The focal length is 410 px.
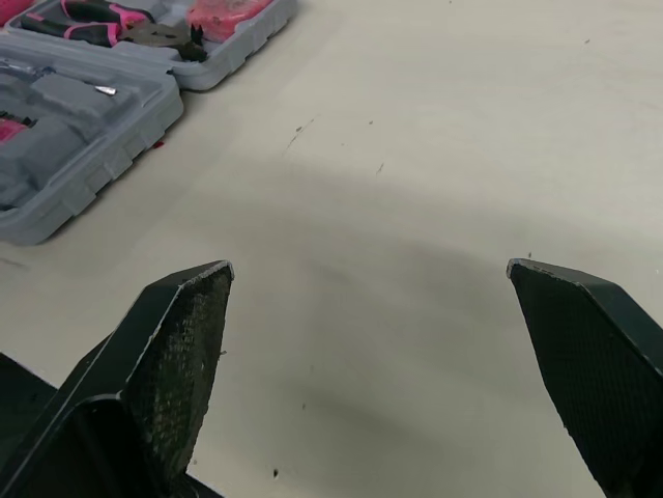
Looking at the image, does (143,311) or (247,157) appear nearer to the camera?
(143,311)

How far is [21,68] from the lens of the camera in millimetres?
269

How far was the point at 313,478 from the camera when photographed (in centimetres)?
11.4

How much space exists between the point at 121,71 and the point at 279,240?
0.163 meters

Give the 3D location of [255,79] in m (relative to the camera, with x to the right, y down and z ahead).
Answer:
(-0.048, -0.105, 0.247)

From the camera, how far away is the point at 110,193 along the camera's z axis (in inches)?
8.01

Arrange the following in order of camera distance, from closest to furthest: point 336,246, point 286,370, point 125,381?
point 125,381 < point 286,370 < point 336,246

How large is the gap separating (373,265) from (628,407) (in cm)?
10.4

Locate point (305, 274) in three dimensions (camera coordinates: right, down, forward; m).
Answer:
(-0.011, 0.010, 0.160)

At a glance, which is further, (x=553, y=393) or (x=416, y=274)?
(x=416, y=274)

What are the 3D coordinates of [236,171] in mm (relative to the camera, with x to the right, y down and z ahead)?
(-49, -39, 202)

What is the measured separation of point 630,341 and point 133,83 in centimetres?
26.9

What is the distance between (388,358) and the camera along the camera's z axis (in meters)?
0.134

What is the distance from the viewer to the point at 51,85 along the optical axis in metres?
0.244

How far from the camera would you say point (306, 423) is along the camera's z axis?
12.5 cm

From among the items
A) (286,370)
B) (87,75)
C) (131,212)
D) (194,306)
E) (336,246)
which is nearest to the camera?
(194,306)

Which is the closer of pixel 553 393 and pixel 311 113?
pixel 553 393

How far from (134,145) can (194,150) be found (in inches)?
1.19

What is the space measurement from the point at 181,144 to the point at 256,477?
172mm

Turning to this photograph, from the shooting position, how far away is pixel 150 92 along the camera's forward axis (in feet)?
0.769

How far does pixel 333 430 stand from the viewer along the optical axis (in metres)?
0.123

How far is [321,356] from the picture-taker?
0.139 meters

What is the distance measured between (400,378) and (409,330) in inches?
0.67
